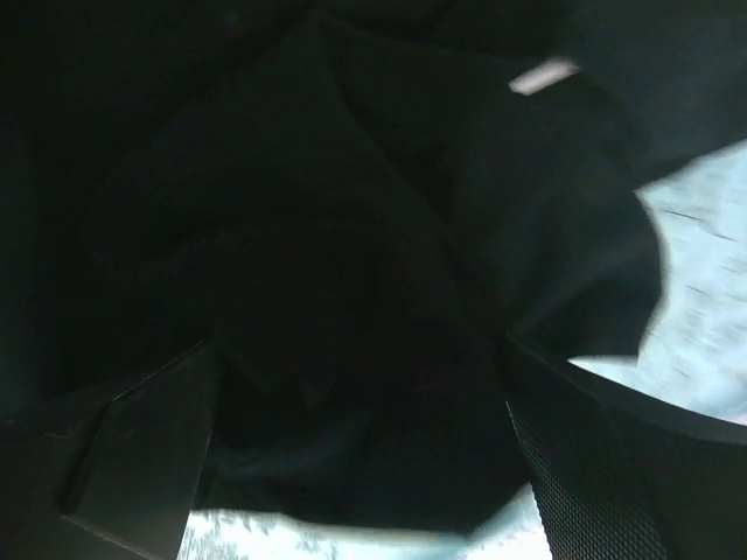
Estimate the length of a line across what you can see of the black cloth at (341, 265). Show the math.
True span ~ 20.0 cm
Edge pixels: (48, 265), (658, 265)
Apparent span = 658 - 48 = 610 px
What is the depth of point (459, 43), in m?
0.13
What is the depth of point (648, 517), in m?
0.07
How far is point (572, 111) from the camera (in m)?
0.15
